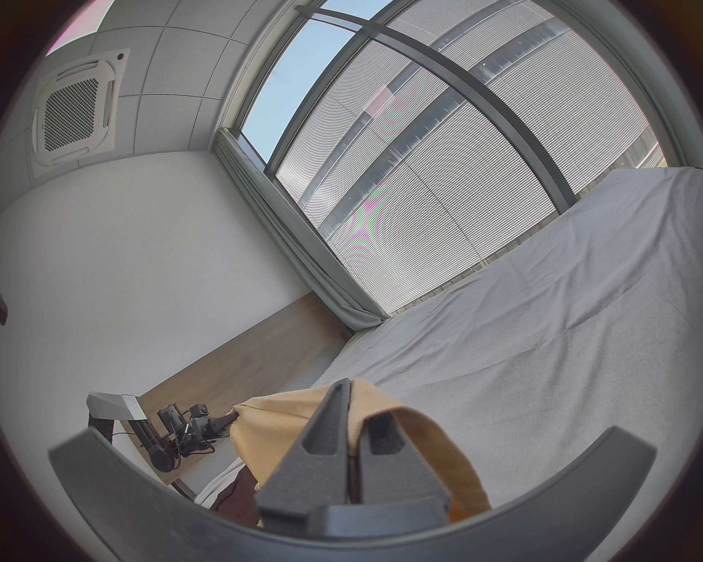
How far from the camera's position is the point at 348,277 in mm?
1305

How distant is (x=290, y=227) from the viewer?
135.9 centimetres

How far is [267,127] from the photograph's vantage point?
4.767ft

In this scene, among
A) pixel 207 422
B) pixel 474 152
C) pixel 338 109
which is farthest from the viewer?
pixel 338 109

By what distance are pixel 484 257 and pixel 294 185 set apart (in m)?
1.49

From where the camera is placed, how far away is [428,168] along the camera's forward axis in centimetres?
94.7

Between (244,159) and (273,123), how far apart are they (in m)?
0.47

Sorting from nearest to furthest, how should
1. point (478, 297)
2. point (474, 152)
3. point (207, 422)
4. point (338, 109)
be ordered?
point (207, 422)
point (478, 297)
point (474, 152)
point (338, 109)

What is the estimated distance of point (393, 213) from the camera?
1.13m

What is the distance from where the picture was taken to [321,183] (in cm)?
131.6

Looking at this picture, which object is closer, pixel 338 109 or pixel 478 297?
pixel 478 297

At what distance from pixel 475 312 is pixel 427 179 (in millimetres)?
806

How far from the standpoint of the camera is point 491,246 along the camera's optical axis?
0.91 meters

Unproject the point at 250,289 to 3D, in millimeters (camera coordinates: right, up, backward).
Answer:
(-696, -60, -1208)

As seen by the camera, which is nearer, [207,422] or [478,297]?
[207,422]

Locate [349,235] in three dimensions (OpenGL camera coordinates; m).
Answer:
(-0.015, 0.327, -1.324)

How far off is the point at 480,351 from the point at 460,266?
75.7 centimetres

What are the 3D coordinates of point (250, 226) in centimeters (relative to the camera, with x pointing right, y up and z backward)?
(-87.1, 47.5, -149.0)

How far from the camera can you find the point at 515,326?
36.5cm

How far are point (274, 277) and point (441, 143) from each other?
1.43 metres

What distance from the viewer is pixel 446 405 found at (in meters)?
0.33

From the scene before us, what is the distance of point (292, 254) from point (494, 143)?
1.50 metres
